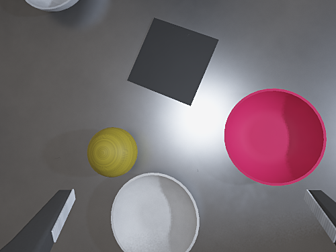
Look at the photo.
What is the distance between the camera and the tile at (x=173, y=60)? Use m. 0.389 m
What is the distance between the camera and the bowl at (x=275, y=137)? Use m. 0.357 m
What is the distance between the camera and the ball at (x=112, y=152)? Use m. 0.332 m
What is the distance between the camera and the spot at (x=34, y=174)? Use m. 0.419 m
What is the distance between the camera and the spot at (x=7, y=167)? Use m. 0.428 m
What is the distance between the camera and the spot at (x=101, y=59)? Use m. 0.412 m
